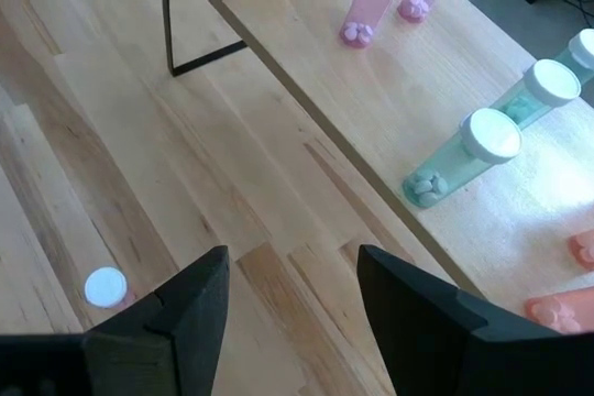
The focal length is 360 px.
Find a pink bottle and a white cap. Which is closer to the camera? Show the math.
Pink bottle: at (360, 22), depth ≈ 26.1 cm
White cap: at (490, 131), depth ≈ 15.6 cm
Depths: 15.6 < 26.1
Closer: white cap
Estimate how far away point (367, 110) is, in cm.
23.0
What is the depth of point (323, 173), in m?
0.382
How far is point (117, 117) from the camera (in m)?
0.363
